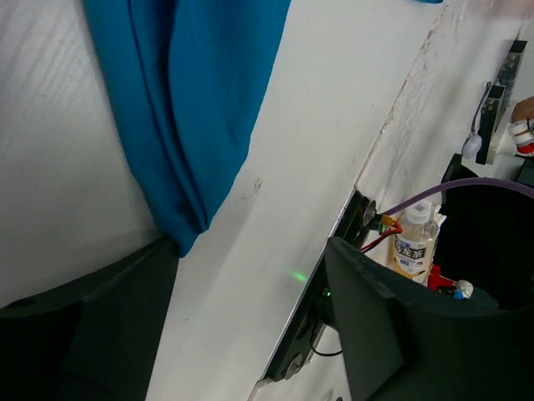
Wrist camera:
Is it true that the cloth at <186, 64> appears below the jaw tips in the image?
no
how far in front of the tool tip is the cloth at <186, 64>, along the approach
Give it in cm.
2.7
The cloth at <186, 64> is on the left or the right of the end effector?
left
